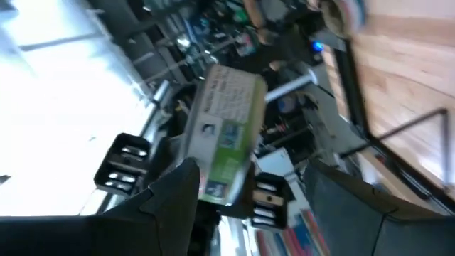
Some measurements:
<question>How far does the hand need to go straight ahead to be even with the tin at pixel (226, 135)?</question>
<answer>roughly 2.7 cm</answer>
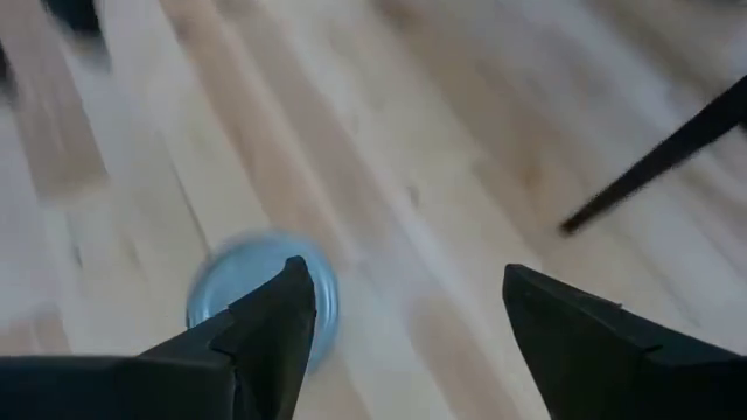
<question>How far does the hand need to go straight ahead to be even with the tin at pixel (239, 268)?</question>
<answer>roughly 12.0 cm</answer>
